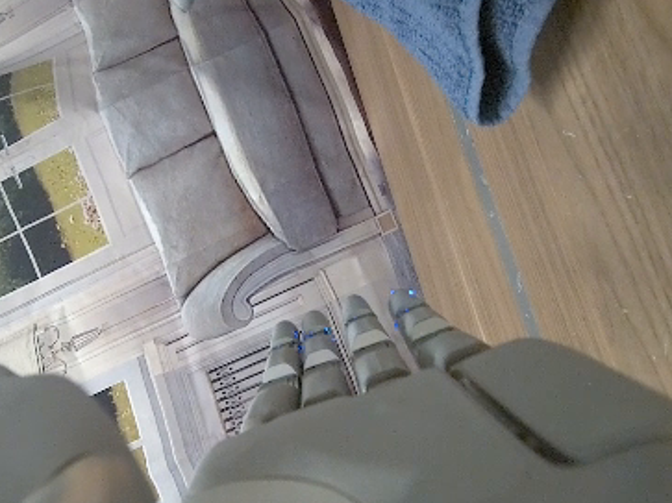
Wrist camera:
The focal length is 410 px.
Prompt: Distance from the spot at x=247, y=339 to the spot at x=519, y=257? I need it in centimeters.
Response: 36.7cm.

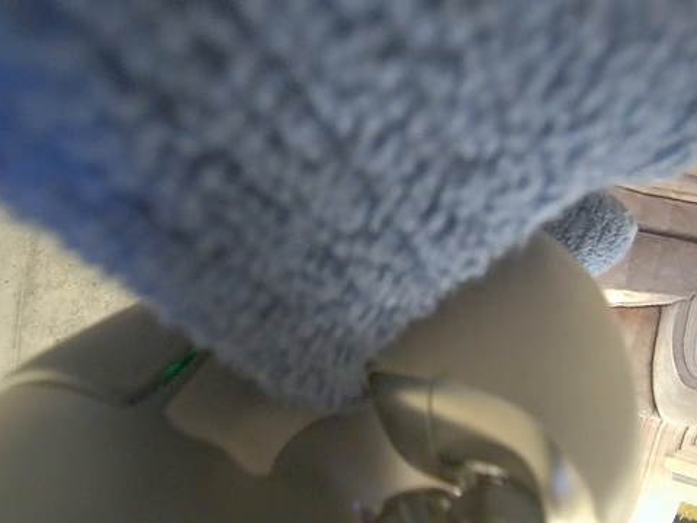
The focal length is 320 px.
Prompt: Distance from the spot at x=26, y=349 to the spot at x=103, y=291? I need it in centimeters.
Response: 10.8cm.

